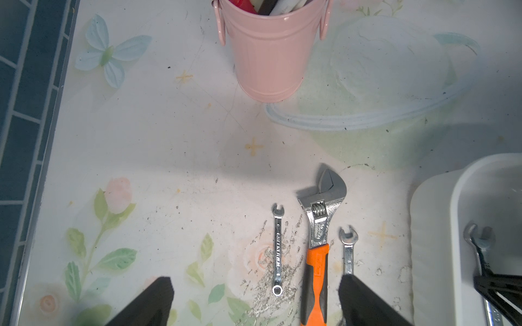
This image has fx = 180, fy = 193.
[request] Which way must you shift to be aligned with the slimmer silver wrench located at <278, 212>: left or right?
[reply] right
[request] Along the approach direction, how far must the gripper still advance to reach the slimmer silver wrench located at <278, 212> (centimetres)? Just the number.
[reply] 12.2
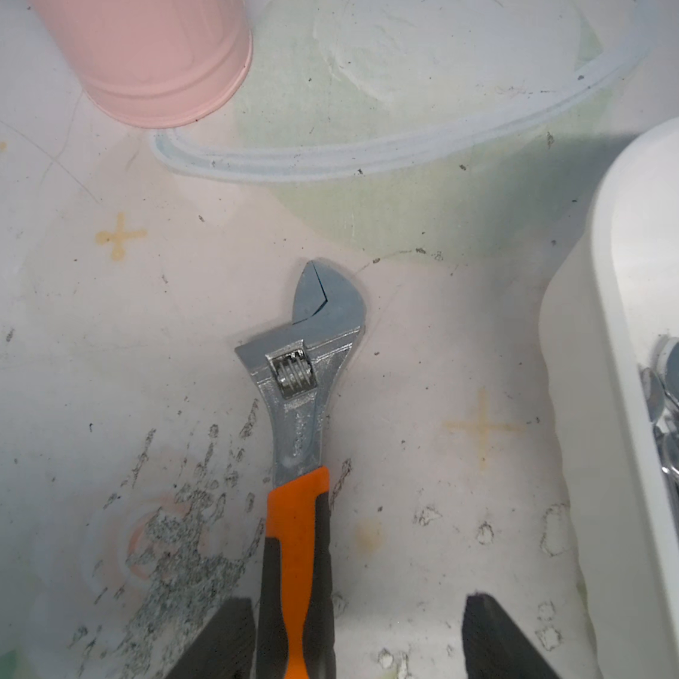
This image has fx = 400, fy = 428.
[request] Which way must you shift to be aligned with the pink cup: left or right?
[reply] left
[request] Along the approach direction, how far must the gripper still advance to reach the pink cup (centimetres)? Just the number.
[reply] 15.0
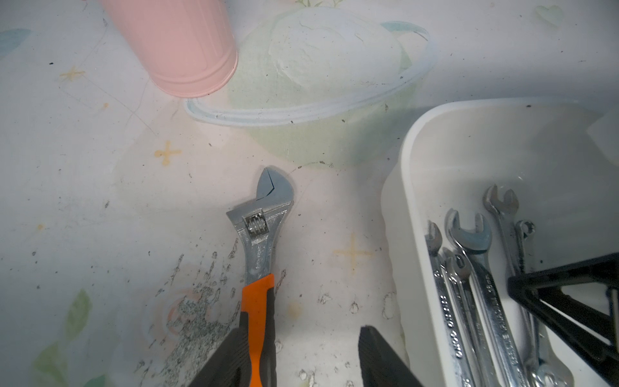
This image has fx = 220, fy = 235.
[request] Which way must you shift to be aligned with the small wrench located at <433, 238>: left or right?
[reply] right
[request] Along the approach direction, how far must the gripper still advance to reach the small wrench located at <433, 238> (centimetres)? Just the number.
[reply] 8.9
